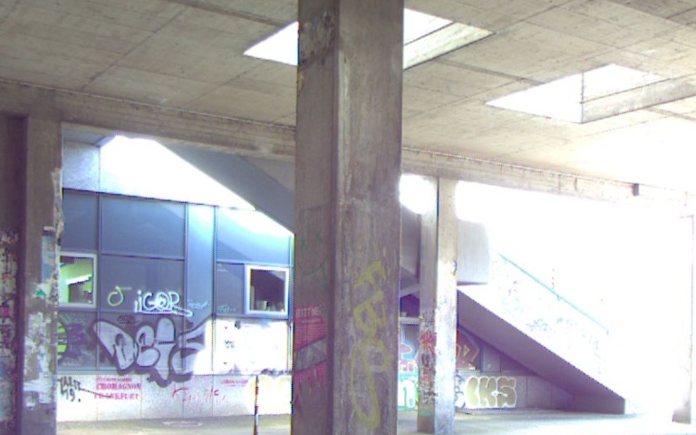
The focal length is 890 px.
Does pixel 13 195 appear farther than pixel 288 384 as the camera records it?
Yes

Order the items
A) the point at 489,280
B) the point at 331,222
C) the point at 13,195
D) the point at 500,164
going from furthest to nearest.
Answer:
1. the point at 489,280
2. the point at 500,164
3. the point at 13,195
4. the point at 331,222

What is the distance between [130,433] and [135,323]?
134 inches

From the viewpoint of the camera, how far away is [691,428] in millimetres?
17810

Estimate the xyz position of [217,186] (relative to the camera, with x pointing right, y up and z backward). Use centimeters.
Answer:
(-257, 56, -1780)

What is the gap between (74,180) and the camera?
53.4ft

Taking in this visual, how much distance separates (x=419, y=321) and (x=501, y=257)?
12.7ft

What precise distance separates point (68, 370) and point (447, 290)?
22.9ft

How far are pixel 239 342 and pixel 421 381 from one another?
4.01m

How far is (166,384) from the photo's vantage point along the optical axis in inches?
664

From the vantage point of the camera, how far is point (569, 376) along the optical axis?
70.1 feet

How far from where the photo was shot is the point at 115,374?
16.4 meters

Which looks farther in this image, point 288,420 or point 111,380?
point 111,380

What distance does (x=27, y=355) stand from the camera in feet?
39.4

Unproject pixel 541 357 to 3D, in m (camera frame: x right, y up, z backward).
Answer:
(4.54, -3.17, -20.85)

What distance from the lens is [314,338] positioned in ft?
17.4

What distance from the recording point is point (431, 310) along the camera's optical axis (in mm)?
15844

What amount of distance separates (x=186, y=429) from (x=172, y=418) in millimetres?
1481

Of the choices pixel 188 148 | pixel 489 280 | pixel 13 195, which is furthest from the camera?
pixel 489 280

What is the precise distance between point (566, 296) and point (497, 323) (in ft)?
5.55

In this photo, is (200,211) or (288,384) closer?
(288,384)

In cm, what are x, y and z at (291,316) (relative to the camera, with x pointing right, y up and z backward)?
(-36, -60, -555)

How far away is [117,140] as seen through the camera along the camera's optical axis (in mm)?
16816
